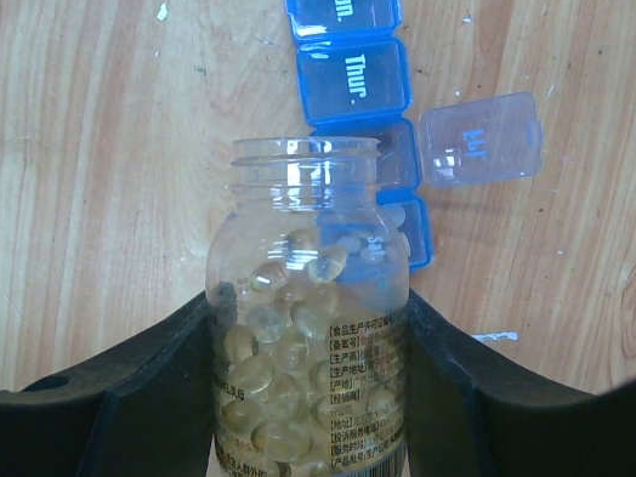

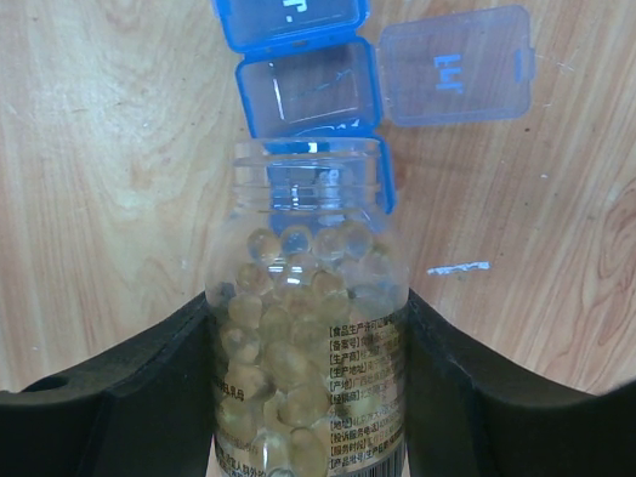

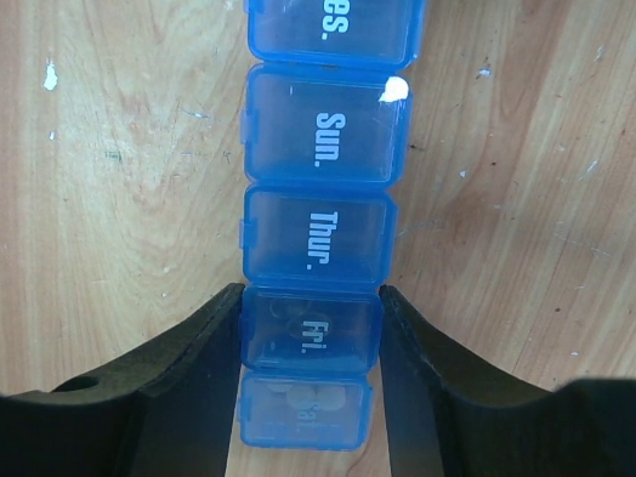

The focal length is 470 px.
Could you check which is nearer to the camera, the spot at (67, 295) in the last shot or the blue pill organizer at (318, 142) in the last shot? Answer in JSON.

{"answer": "blue pill organizer at (318, 142) in the last shot"}

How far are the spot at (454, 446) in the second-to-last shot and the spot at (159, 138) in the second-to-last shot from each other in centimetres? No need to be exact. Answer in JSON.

{"answer_cm": 13}

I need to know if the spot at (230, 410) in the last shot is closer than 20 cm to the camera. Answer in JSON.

{"answer": true}

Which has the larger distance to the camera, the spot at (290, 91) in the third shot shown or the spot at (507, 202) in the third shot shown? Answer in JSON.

{"answer": "spot at (507, 202) in the third shot shown"}

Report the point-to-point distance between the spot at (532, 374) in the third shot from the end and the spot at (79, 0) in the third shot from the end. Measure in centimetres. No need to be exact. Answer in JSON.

{"answer_cm": 19}

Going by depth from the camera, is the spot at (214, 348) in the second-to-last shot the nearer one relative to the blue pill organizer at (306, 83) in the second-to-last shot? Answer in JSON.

{"answer": true}

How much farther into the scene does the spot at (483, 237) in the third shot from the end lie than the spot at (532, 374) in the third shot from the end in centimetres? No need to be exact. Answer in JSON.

{"answer_cm": 12}

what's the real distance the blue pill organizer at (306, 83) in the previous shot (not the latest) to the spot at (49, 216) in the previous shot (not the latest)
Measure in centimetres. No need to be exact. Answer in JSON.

{"answer_cm": 10}

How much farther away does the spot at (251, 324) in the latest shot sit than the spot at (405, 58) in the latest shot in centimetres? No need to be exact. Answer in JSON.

{"answer_cm": 2}

